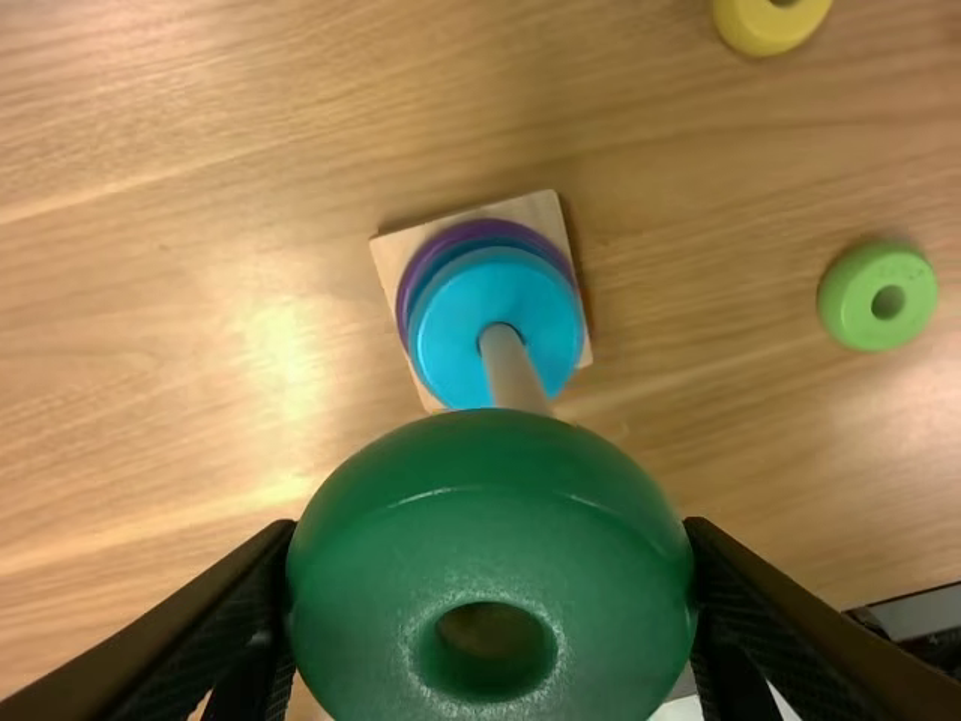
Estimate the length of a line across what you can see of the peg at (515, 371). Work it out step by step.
True span ≈ 1.3 cm
Edge pixels: (490, 382), (531, 366)
Span in pixels = √((531 − 490)² + (382 − 366)²) = 44 px
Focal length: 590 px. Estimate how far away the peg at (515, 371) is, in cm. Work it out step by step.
Distance = focal length × true span / span in pixels = 590 × 1.3 / 44 = 17.4 cm
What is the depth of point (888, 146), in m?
0.275
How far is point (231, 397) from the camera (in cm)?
28.8
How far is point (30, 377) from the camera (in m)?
0.276
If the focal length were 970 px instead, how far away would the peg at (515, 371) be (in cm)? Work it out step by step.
Distance = focal length × true span / span in pixels = 970 × 1.3 / 44 = 28.7 cm
